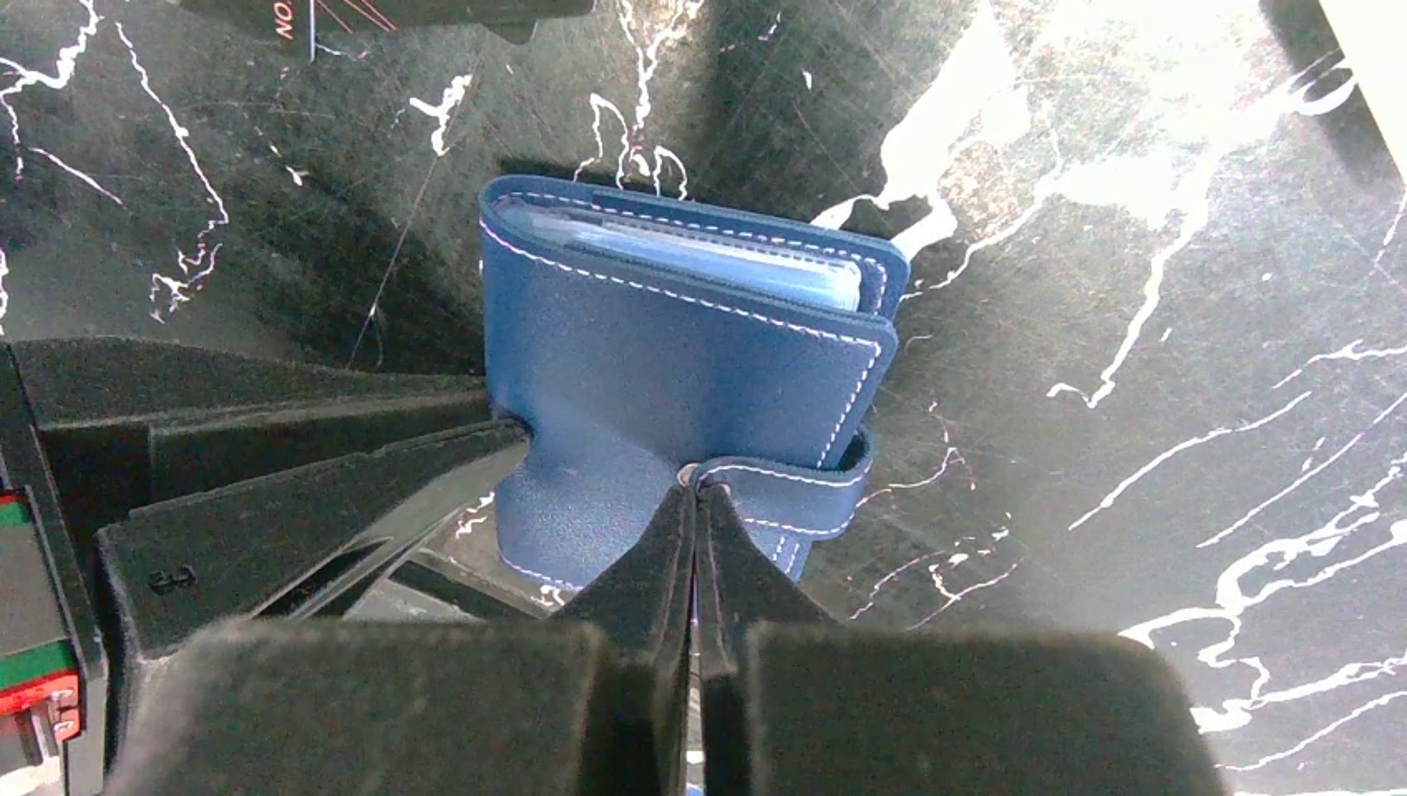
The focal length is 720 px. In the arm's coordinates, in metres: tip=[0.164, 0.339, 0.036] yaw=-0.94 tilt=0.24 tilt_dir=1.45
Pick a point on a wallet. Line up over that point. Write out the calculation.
Wallet: pixel (691, 340)
Where the gripper would land: (701, 473)
Error right in the picture ≈ -0.001 m
Error up in the picture ≈ 0.037 m
Picture right, in the arm's axes = (cos(yaw), sin(yaw)) = (cos(-0.94), sin(-0.94)) = (0.590, -0.808)
Picture up, in the arm's axes = (-sin(yaw), cos(yaw)) = (0.808, 0.590)
Move = error right × picture right + error up × picture up = -0.001 × (0.590, -0.808) + 0.037 × (0.808, 0.590) = (0.029, 0.023) m
New position = tip + move = (0.164, 0.339) + (0.029, 0.023) = (0.193, 0.362) m
Distance to move = √(0.029² + 0.023²) = 0.037 m
Lined up already (within 0.02 m)? 0.037 ≥ 0.02, so no
